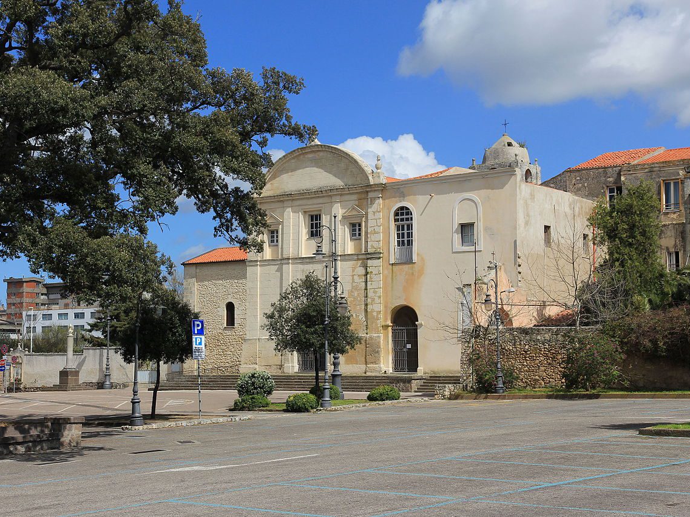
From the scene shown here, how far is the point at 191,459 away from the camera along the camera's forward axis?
15.0 m

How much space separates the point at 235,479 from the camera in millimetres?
11835

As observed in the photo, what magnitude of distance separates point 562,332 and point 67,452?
2249 cm

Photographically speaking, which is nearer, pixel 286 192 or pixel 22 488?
pixel 22 488

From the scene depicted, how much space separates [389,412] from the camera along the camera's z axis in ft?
87.3

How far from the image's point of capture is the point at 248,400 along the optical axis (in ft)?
96.0

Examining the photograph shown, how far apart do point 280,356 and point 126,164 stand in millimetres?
30473

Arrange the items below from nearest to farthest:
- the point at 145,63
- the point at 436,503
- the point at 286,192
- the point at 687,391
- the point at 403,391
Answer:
the point at 436,503
the point at 145,63
the point at 687,391
the point at 403,391
the point at 286,192

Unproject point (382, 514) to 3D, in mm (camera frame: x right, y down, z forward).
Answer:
(384, 2618, 8748)

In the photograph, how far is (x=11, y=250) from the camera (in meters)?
17.2

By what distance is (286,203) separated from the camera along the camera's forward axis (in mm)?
49297

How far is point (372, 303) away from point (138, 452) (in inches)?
1175

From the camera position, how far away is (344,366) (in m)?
46.1

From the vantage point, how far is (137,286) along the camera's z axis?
17176 millimetres

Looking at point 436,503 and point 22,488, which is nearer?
point 436,503

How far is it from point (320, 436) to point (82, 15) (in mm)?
10431

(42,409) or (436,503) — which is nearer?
(436,503)

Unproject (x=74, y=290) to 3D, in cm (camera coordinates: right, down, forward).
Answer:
(-545, 65, 1731)

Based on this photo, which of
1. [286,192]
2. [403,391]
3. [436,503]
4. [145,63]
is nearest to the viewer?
[436,503]

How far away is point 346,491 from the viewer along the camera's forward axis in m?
10.4

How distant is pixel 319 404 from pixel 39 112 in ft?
52.9

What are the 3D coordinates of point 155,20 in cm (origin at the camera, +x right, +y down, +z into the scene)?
(-434, -546, 1971)

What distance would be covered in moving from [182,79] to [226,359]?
33673 millimetres
